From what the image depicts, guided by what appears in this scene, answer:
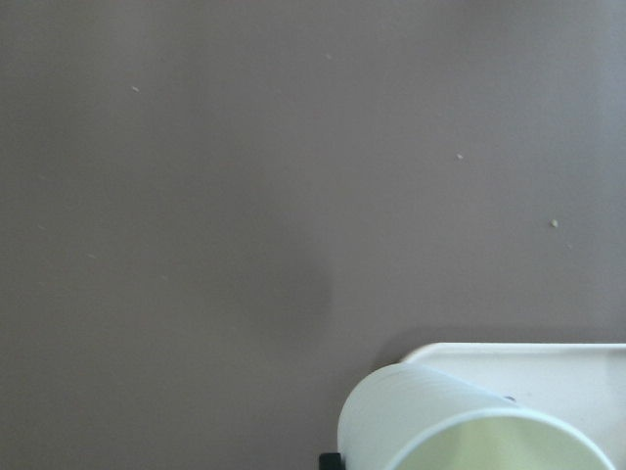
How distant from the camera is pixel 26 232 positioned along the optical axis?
0.818 feet

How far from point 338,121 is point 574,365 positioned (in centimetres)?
21.9

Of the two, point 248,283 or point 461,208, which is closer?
point 248,283

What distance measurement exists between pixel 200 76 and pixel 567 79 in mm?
245

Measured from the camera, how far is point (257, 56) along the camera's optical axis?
0.906ft

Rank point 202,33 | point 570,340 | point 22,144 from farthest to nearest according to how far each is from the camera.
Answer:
1. point 570,340
2. point 202,33
3. point 22,144

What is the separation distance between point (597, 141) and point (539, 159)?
46 mm

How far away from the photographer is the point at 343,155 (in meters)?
0.281

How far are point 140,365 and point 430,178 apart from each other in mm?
206

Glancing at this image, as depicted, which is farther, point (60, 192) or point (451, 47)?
point (451, 47)

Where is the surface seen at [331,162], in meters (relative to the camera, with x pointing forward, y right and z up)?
(0.279, 0.011, 0.046)

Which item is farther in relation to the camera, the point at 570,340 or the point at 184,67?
the point at 570,340

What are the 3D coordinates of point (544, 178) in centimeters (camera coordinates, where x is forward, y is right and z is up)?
(30.2, 15.3, 3.9)

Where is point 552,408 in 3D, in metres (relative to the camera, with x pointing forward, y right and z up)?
(0.290, 0.153, -0.110)

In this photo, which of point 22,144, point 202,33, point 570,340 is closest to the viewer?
point 22,144

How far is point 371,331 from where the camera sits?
276 millimetres

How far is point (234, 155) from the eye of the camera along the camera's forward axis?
10.64 inches

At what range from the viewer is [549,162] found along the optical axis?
0.303 meters

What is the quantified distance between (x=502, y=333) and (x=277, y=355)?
144 mm

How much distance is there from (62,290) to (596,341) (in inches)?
13.06

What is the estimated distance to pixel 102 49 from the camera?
10.31 inches

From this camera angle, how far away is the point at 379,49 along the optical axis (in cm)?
28.9

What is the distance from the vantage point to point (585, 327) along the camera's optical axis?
300mm
